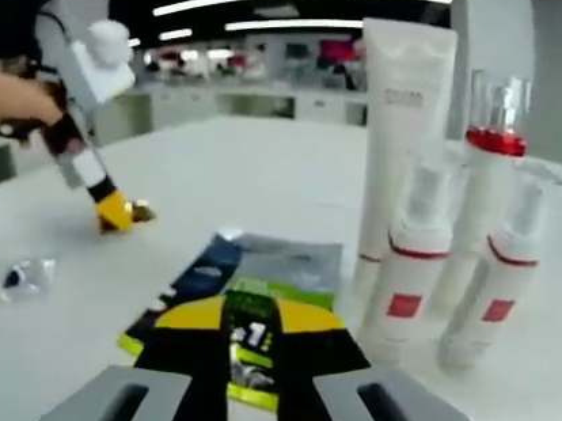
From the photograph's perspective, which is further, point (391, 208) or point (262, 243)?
point (262, 243)

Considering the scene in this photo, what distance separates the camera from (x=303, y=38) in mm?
3421

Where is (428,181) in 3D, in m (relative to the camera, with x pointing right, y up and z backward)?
(0.062, 0.010, -0.109)

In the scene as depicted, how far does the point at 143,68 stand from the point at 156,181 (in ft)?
13.447

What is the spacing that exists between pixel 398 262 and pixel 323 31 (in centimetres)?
414.9

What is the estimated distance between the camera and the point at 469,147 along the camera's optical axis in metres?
0.154

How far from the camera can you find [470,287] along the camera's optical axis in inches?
5.18

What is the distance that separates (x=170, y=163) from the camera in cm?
47.4

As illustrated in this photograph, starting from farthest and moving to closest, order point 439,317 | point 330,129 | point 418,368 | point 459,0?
point 459,0, point 330,129, point 439,317, point 418,368

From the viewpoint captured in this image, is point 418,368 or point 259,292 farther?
point 259,292

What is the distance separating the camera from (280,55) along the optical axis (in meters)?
3.503

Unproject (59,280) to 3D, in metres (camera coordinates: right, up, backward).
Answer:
(-0.186, -0.068, -0.188)

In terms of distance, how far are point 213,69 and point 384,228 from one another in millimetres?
3938

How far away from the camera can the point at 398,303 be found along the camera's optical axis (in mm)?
127

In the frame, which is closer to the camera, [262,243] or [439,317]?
[439,317]

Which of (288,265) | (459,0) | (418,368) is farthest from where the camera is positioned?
(459,0)

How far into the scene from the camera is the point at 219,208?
12.95 inches

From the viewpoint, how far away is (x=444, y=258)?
0.376 feet

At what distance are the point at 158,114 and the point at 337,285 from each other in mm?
2523

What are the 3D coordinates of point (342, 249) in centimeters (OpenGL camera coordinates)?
(5.7, -3.6, -25.9)

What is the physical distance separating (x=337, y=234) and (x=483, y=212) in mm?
154

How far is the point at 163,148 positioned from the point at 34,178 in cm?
28.3

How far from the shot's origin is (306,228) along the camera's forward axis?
0.962 feet
